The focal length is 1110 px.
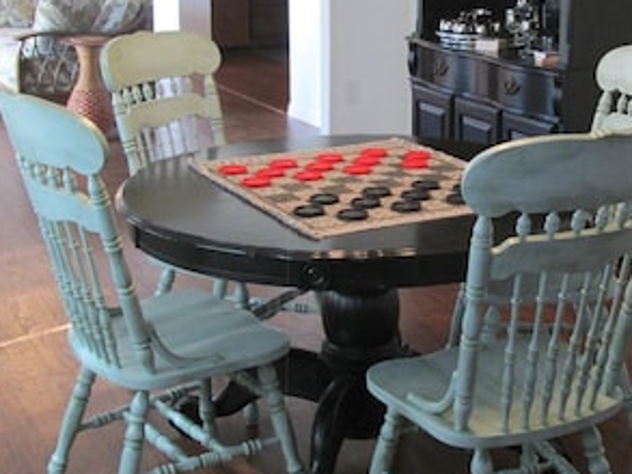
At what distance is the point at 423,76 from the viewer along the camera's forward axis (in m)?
4.77

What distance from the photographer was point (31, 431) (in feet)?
9.96

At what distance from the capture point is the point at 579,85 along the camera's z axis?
3999 mm

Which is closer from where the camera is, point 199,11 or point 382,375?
point 382,375

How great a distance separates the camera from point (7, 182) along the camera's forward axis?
18.3 feet

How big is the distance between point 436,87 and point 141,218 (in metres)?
2.44

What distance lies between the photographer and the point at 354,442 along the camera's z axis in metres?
2.92

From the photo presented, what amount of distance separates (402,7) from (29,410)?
10.9 ft

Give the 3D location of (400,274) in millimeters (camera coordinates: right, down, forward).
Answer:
(168, 75, 2206)

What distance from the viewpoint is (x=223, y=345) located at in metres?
2.51

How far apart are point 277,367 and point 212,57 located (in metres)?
1.01

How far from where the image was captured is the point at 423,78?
477 cm

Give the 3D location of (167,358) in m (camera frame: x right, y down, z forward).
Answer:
(-0.31, 0.25, 2.40)

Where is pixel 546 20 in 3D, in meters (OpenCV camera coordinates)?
(0.95, -0.90, 4.47)

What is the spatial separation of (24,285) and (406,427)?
2.11 metres

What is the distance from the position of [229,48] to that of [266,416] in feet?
23.1

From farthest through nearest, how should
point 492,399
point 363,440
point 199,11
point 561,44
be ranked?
point 199,11
point 561,44
point 363,440
point 492,399

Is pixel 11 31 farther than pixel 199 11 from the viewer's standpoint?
No

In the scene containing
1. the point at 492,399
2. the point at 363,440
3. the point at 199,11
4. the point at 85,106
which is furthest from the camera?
the point at 199,11

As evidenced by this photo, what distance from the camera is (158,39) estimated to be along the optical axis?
322 centimetres

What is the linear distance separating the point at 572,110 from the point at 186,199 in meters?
1.90

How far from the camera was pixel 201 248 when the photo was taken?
2.31 metres
